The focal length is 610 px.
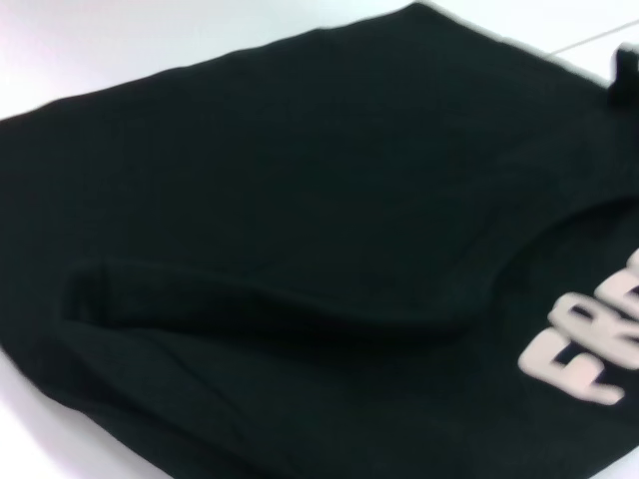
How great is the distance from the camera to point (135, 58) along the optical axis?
20.96 inches

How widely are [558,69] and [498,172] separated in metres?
0.191

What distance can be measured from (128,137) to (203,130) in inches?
2.04

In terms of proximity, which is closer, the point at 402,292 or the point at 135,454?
the point at 135,454

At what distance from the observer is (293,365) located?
0.963 feet

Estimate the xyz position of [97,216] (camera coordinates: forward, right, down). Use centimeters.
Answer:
(36.2, -12.7, -1.6)

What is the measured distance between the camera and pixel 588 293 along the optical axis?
345 mm

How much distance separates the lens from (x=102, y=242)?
344 millimetres

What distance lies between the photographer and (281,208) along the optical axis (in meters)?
0.382

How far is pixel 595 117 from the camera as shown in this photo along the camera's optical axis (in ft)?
1.629

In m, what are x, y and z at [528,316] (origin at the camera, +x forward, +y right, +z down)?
(0.327, 0.115, 0.040)

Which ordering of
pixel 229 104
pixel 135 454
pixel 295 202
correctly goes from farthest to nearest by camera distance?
pixel 229 104
pixel 295 202
pixel 135 454

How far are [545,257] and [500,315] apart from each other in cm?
6.2

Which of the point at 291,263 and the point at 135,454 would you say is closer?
the point at 135,454

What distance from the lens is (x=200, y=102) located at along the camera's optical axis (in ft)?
1.529

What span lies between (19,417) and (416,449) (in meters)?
0.167

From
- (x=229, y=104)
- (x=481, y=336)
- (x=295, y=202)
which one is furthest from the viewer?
(x=229, y=104)

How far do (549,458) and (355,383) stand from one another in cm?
8.9

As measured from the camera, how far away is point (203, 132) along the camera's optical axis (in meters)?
0.439

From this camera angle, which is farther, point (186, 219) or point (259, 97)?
point (259, 97)

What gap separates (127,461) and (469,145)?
323 mm

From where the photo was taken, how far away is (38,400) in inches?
10.33

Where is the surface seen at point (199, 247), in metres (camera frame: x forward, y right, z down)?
(0.348, -0.065, 0.003)
